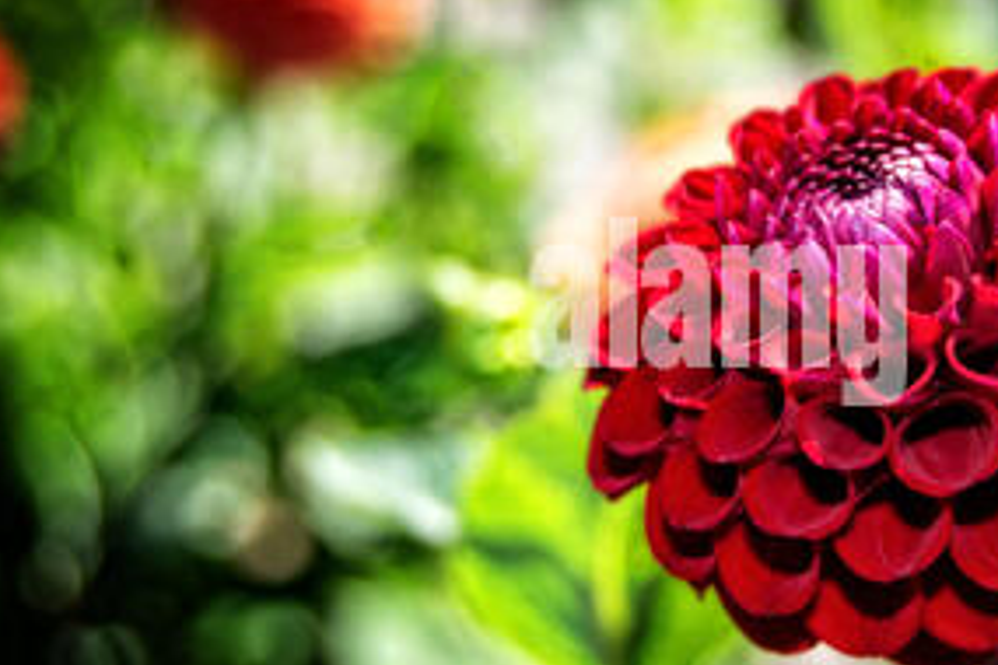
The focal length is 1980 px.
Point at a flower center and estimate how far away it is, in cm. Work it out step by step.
Pixel: (863, 194)
Edges: (779, 218), (947, 166)
Apparent size = sqrt((947 - 779)**2 + (218 - 166)**2) = 176 px
Real size ~ 2.2 cm
Distance from the camera = focal length * real size / apparent size = 1980 * 2.2 / 176 = 24.8 cm
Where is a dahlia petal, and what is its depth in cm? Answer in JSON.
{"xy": [950, 446], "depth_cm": 23.1}
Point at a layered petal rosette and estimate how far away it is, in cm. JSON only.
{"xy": [982, 379], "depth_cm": 22.5}
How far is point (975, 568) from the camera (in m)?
0.23
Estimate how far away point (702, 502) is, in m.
0.23
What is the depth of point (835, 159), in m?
0.25
